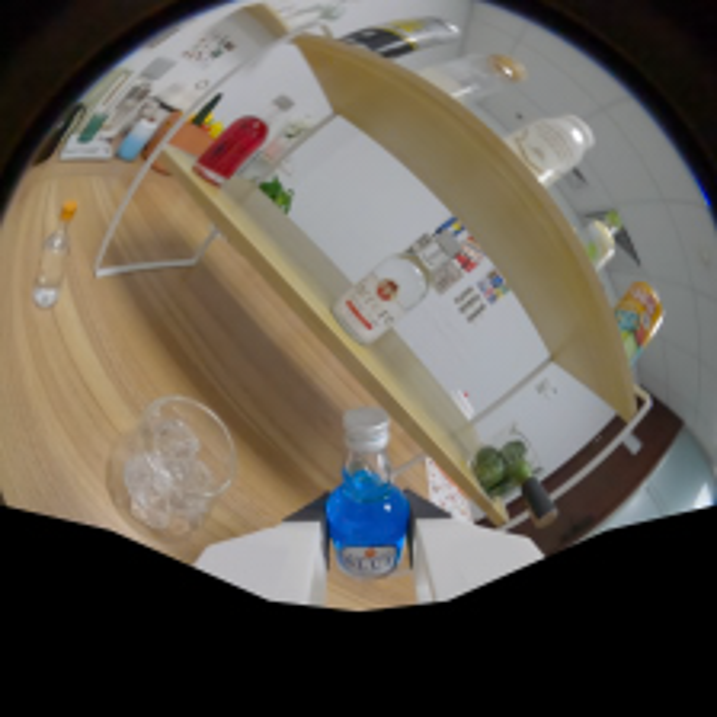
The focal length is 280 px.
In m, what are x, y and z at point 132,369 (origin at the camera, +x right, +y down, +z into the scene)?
(-0.202, 0.008, 0.189)

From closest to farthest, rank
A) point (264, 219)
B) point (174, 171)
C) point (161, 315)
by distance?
point (174, 171) → point (264, 219) → point (161, 315)

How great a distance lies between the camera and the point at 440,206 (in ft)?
5.56

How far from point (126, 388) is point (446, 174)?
13.84 inches

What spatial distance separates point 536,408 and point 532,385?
0.23m

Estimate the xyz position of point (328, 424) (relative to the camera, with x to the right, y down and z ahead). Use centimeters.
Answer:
(-4.5, 9.3, 40.0)

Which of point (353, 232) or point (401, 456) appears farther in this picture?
point (353, 232)

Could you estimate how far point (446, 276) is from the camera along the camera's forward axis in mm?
1844

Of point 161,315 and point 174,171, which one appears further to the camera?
point 161,315

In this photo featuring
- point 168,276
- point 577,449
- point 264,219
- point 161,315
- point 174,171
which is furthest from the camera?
point 577,449

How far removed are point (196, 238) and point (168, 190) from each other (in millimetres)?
207

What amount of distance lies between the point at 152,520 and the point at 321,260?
287 mm

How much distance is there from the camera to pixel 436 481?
0.57 m

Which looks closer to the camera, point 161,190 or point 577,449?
point 161,190

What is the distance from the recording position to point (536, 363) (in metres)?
1.93

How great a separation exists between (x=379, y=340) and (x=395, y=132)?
0.22m

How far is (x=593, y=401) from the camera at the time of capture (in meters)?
1.95

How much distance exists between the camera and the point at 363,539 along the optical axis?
92mm

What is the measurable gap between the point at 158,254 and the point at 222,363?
20.3 cm

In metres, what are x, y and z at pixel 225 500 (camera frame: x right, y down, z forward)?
(-0.111, 0.117, 0.192)

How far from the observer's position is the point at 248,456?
0.25m

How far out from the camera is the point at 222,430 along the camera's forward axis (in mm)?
152

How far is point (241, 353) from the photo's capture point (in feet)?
1.12
